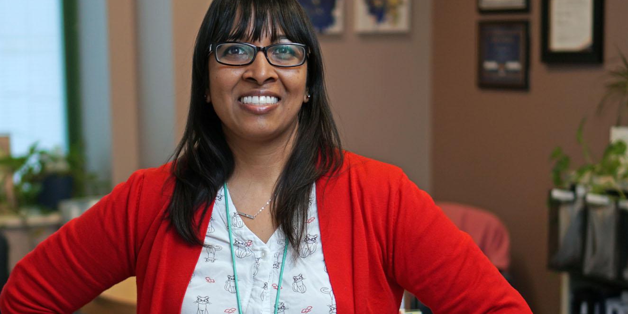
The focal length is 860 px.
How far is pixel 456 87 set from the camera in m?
4.16

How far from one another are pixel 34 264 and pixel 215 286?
0.40 m

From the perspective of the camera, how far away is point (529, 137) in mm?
3797

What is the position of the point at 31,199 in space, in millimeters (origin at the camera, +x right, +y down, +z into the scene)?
(-1335, 199, 4017)

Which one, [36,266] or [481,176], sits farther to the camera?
[481,176]

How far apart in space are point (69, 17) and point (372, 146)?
1606 millimetres

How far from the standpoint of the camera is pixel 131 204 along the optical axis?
1503mm

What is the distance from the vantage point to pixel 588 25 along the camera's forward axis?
347cm

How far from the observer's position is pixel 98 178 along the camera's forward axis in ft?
13.5

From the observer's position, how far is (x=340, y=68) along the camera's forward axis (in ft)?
13.4

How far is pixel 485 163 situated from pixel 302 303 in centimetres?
280

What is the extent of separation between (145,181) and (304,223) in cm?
31

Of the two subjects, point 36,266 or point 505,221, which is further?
point 505,221

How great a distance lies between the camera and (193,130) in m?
1.54

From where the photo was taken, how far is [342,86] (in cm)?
408

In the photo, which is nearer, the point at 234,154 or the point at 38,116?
the point at 234,154

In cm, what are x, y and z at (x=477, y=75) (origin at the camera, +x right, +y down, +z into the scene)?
(76, -38, 403)

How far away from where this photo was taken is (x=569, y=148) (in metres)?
3.61

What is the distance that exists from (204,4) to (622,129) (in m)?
1.79

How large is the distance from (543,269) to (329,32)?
1.46 m

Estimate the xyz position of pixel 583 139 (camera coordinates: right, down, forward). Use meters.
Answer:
(1.11, -0.07, 3.55)
